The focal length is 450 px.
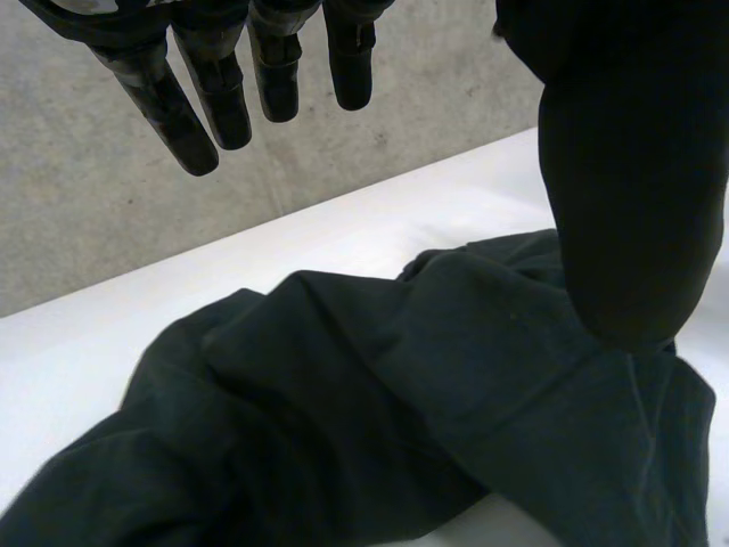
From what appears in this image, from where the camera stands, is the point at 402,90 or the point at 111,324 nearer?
the point at 111,324

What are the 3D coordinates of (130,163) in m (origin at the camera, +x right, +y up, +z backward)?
(-0.339, 0.164, -0.641)

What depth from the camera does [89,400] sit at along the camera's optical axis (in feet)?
1.34

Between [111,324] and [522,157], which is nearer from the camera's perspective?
[111,324]

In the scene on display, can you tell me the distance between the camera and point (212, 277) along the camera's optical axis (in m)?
0.60

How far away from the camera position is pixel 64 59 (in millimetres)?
567

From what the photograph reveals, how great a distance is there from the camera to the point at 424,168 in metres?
0.84

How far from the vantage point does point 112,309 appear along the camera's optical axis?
0.58 metres

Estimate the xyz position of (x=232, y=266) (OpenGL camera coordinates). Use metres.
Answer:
(-0.183, 0.015, -0.617)

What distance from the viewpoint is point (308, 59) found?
2.281ft

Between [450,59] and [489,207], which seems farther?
[450,59]

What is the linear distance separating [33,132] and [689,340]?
29.84 inches

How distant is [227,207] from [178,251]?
104mm

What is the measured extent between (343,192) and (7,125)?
0.48 metres

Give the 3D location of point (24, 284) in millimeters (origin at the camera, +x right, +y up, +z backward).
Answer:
(-489, -10, -635)

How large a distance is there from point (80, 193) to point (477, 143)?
27.22 inches

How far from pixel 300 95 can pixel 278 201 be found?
0.17 m

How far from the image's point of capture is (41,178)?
0.60m

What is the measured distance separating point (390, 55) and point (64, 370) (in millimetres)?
656

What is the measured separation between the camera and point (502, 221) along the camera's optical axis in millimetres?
547

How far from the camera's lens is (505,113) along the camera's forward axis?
0.89 m
